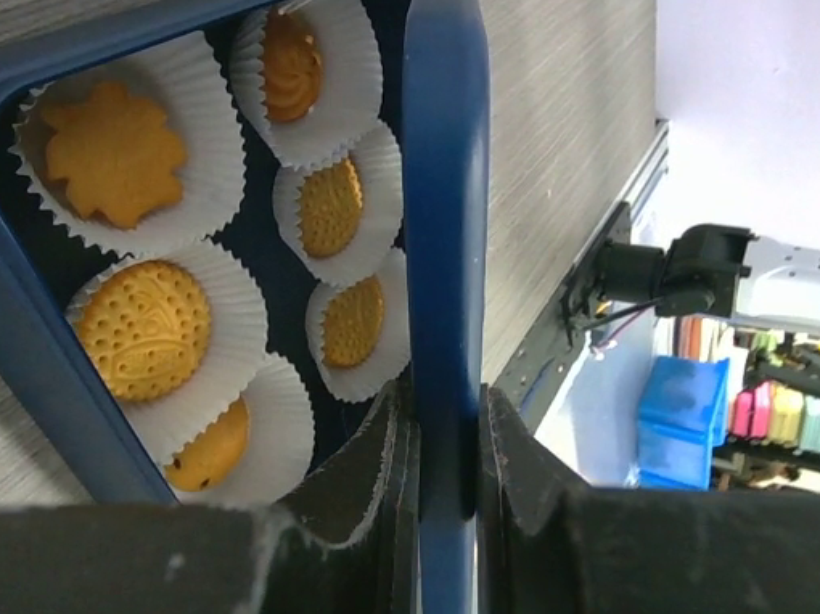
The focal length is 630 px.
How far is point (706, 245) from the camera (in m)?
0.60
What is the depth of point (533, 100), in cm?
48.3
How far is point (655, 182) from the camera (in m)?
0.85
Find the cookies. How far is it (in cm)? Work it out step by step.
Location: (118, 151)
Opposite edges: (82, 102), (145, 215)
Size in the image = √((145 − 82)² + (215 − 102)²) = 129 px
Physical size ≈ 3.8 cm
Distance from the camera = focal length × physical size ÷ size in the image = 630 × 3.8 ÷ 129 = 18.6 cm
